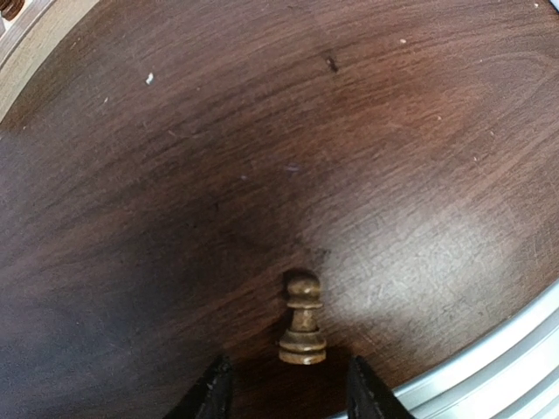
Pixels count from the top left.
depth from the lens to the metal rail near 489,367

8.8 centimeters

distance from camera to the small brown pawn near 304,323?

9.4 centimeters

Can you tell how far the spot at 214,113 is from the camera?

10.3 centimeters

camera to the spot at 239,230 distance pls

10.0 centimeters

